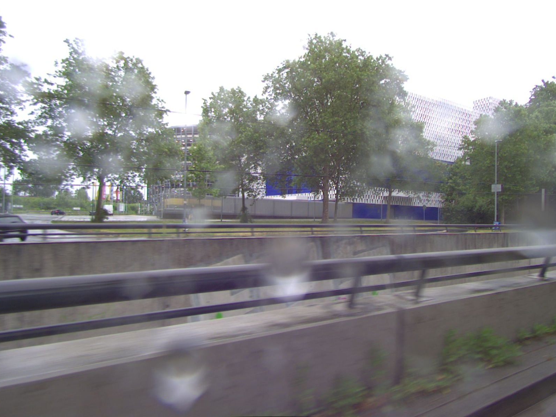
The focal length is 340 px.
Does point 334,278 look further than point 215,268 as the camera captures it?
Yes

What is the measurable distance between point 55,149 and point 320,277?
29.9m

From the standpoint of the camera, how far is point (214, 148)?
3724 cm

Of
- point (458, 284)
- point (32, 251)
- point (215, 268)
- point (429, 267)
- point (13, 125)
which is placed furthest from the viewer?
point (13, 125)

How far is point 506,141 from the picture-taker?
140 ft

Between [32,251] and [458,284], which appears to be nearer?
[32,251]

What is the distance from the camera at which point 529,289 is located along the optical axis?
3.87 metres

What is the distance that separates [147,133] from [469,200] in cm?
5183

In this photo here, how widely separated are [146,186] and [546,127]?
53.2 meters

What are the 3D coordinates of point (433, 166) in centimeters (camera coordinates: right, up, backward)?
(2297, 601, -5080)

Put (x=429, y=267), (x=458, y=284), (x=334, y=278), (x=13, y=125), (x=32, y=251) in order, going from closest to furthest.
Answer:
(x=32, y=251) < (x=334, y=278) < (x=429, y=267) < (x=458, y=284) < (x=13, y=125)

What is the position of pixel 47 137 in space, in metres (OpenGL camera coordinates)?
(-21.06, 6.18, -31.10)

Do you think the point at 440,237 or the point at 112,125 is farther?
the point at 112,125

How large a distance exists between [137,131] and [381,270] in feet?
81.1

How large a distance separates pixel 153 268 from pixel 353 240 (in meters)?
7.35

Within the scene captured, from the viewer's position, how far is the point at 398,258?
1437cm

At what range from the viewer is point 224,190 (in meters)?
43.0

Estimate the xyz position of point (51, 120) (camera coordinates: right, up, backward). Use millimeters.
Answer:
(-21565, 8056, -32441)

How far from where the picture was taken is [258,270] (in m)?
11.0

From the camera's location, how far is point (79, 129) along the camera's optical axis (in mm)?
27349

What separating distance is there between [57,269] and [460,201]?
6277 centimetres

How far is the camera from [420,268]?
49.6 feet

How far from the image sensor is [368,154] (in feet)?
119
